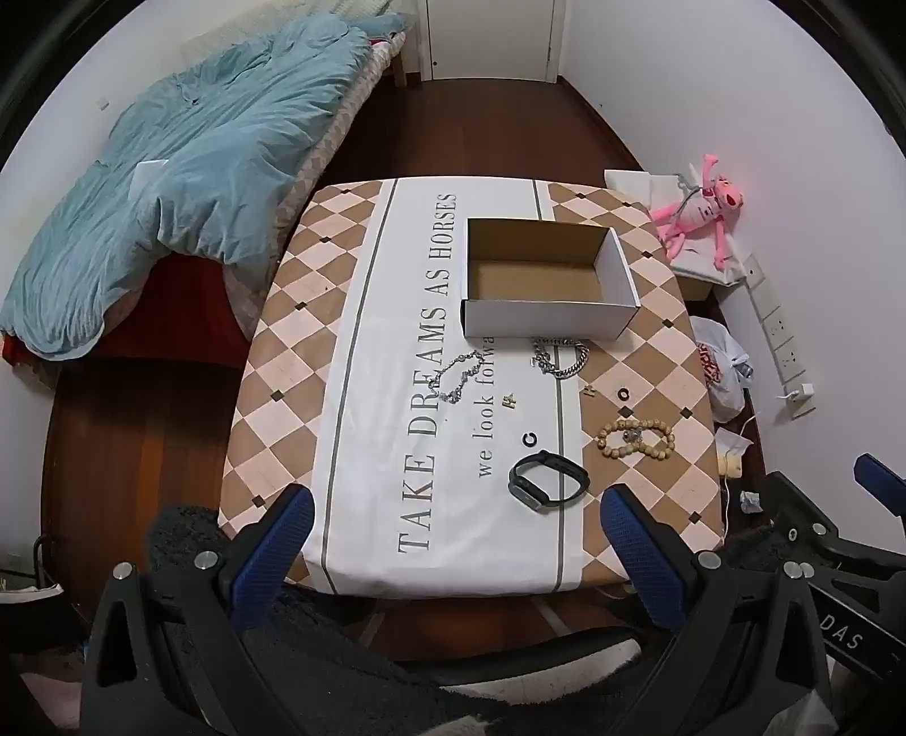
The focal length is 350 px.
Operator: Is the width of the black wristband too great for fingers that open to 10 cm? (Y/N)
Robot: N
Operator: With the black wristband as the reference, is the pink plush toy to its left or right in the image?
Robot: right
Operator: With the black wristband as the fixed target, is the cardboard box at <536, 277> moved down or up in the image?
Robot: down
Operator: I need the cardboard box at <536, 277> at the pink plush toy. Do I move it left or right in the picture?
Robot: right
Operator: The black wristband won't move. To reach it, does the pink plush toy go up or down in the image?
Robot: down
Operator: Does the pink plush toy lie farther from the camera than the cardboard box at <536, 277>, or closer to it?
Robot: farther
